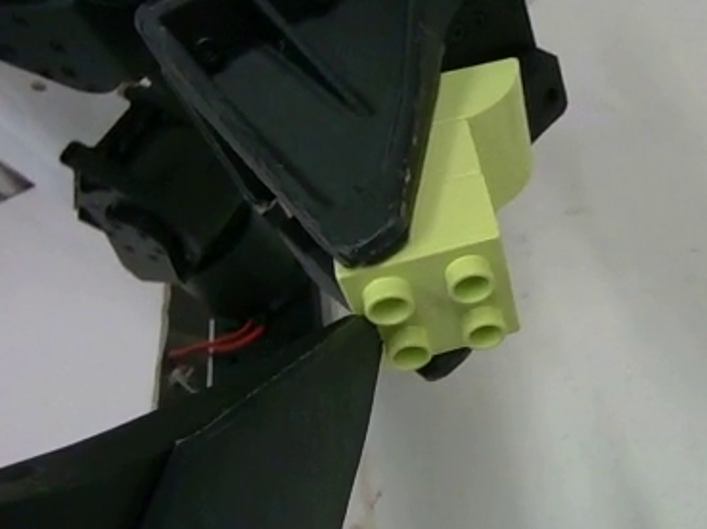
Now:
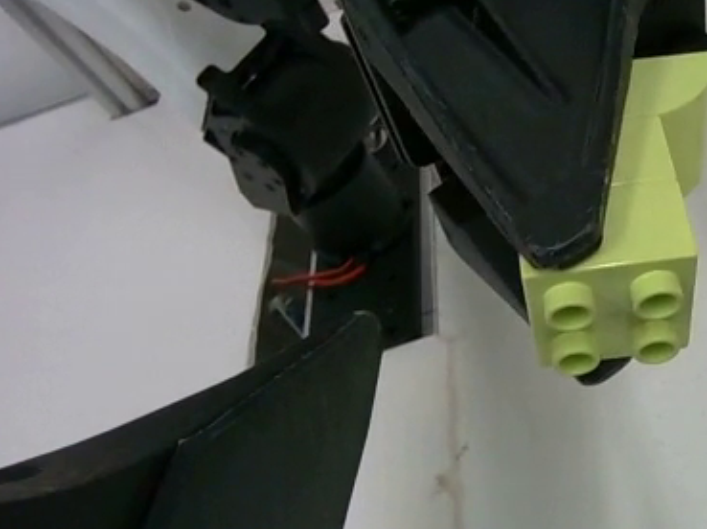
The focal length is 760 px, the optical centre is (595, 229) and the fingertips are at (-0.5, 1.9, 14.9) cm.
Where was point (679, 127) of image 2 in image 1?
[489, 129]
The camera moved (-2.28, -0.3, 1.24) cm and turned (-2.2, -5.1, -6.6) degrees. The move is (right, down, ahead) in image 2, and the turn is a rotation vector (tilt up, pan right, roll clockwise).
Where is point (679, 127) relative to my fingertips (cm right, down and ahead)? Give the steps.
Match in image 1: (489, 129)
Lens distortion: small
Without the rotation = (489, 129) rotated by (2.2, 5.1, 6.6) degrees = (571, 92)
Disparity in x = 571 - 679 = -108 px
Pixels from centre = 571 - 595 = -24 px
Depth = (focal length * move right - pixels from centre * move ahead) / disparity = (760 * (-2.28) - (-24) * 1.24) / (-108) = (-1732.8 - (-29.76)) / (-108) = -1703.04 / (-108) = 15.8 cm
Right of the camera = (x - centre x) * depth / focal length = (679 - 595) * 15.8 / 760 = 1.7 cm
Down from the camera = (y - centre y) * depth / focal length = (127 - 229) * 15.8 / 760 = -2.1 cm
From the fingertips = (right, down, depth) - fingertips = (1.7, -2.1, 15.8) - (-0.5, 1.9, 14.9) = (2.2, -4.0, 0.9) cm
Is that point where the fingertips would close? no
